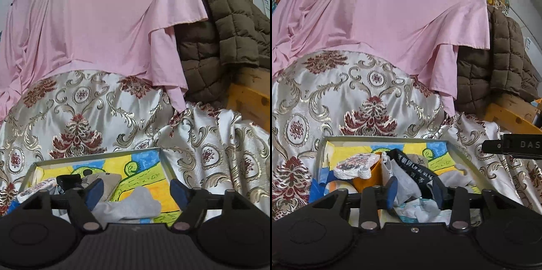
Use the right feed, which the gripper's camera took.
the brown quilted jacket at pixel <496, 72> or the satin brocade cover at pixel <371, 99> in front ... the satin brocade cover
the spot at pixel <513, 43> or the grey-white sock at pixel <407, 184> in front ... the grey-white sock at pixel <407, 184>
the spot at pixel <423, 39> or the shallow grey box at pixel <382, 137> in front ... the shallow grey box at pixel <382, 137>
the fluffy white patterned sock at pixel <355, 165> or the pink sheet at pixel <382, 31> in front ... the fluffy white patterned sock
the spot at pixel <410, 179> or the spot at pixel <459, 62> in front ... the spot at pixel <410, 179>
the spot at pixel <514, 94> or the spot at pixel <474, 173> in front ... the spot at pixel <474, 173>
d(the spot at pixel <459, 62>, the satin brocade cover at pixel <371, 99>) ... 495 mm
the spot at pixel <449, 48> depth value ... 604 mm
